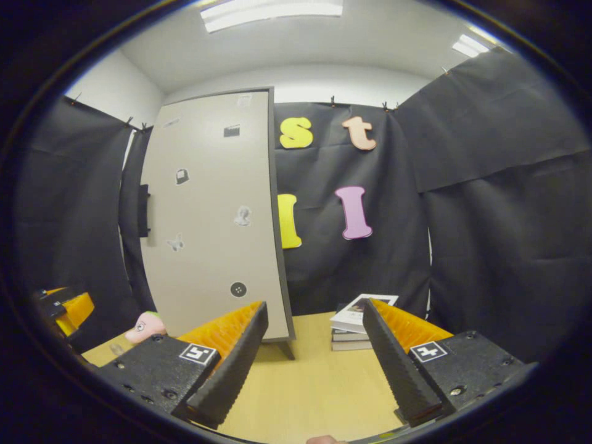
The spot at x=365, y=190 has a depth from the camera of 99.8 centimetres.
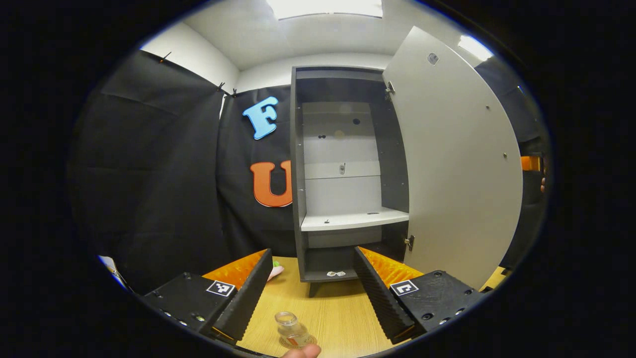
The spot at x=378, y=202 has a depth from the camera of 66.5 centimetres.
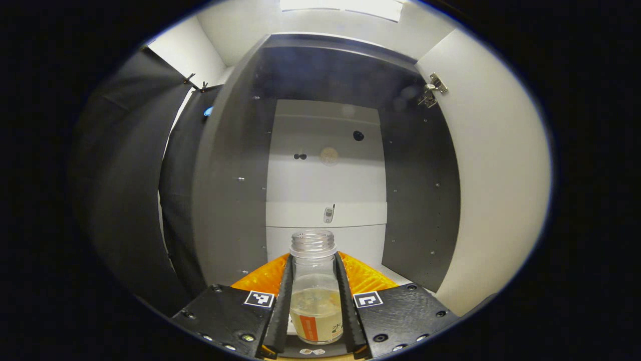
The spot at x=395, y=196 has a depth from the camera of 38.0 centimetres.
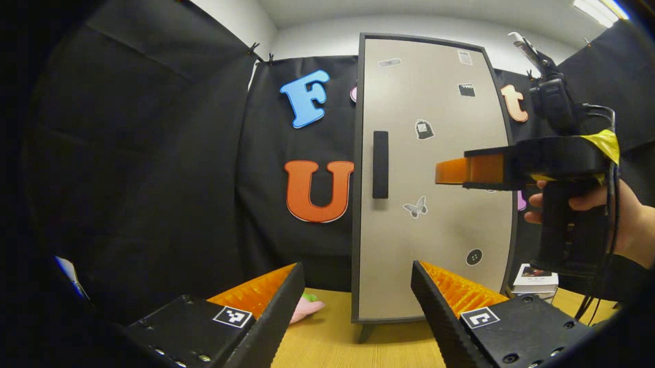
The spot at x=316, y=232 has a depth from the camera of 86.9 centimetres.
